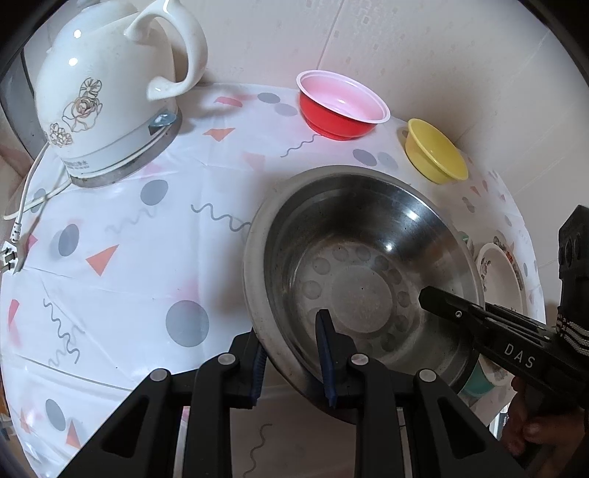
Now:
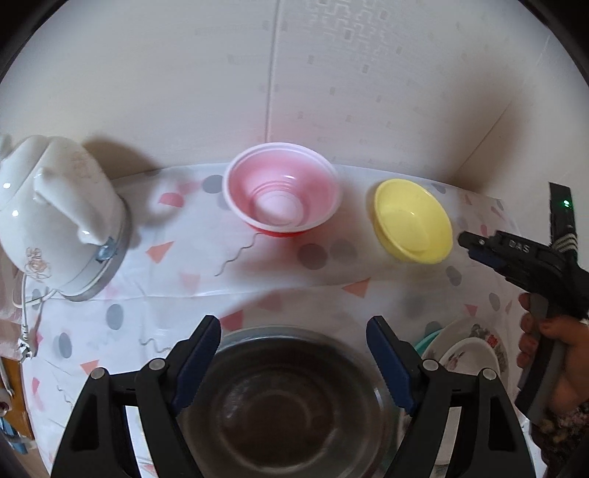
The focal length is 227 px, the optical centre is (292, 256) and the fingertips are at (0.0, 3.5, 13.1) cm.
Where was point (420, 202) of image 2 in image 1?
[439, 141]
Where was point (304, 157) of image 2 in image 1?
[355, 88]
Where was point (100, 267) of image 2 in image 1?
[147, 141]
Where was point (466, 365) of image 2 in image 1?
[492, 279]
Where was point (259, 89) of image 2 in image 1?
[322, 31]
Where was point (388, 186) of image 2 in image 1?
[416, 121]
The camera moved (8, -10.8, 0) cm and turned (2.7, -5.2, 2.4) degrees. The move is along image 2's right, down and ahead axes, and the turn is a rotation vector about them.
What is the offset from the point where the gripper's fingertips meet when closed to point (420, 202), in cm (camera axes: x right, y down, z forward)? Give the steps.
Same point in image 1: (439, 141)
Lens distortion: too large to triangulate
Depth ~ 26.0 cm
Right of the camera ~ 17.0 cm
Down from the camera ~ -7.2 cm
From the fingertips = (right, down, depth) - fingertips = (17.0, -7.2, 26.0) - (0.0, 3.5, 13.1) = (17.0, -10.7, 12.9) cm
Between the fingers? no
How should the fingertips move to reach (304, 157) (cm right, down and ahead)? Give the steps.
Same point in image 1: (355, 88)
Lens distortion: too large to triangulate
Depth ~ 23.1 cm
Right of the camera ~ 1.3 cm
Down from the camera ~ -10.8 cm
From the fingertips = (right, down, depth) - fingertips = (1.3, -10.8, 23.1) - (0.0, 3.5, 13.1) = (1.3, -14.3, 10.0) cm
Between the fingers? no
